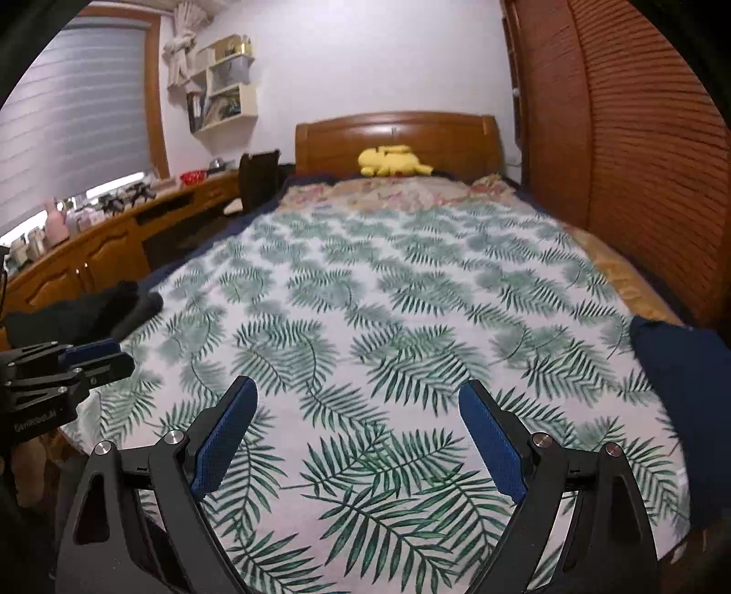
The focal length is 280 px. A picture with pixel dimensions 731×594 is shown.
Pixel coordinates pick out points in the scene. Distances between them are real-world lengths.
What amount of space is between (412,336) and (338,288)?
212 mm

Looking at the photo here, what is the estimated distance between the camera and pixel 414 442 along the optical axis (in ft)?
0.83

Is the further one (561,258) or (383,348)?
(561,258)

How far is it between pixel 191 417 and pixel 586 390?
510mm

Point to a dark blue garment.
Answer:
(685,388)

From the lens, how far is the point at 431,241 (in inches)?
29.06

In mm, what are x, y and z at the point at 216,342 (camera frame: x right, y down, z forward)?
(-244, 69, 438)

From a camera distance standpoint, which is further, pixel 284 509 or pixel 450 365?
pixel 450 365

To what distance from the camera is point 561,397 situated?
0.26 meters

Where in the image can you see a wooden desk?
(91, 256)

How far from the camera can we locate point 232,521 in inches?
6.86

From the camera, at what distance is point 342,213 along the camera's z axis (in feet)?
3.80

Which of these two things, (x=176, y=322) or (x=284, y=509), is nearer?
(x=284, y=509)

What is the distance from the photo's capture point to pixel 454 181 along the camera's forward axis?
1.52 metres

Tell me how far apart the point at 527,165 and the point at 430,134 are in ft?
2.25

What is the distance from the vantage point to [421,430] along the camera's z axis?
26.6 cm

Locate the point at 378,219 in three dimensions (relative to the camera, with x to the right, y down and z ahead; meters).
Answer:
(0.077, -0.315, 1.028)

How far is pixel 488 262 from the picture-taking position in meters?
0.59

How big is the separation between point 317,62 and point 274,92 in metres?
0.42
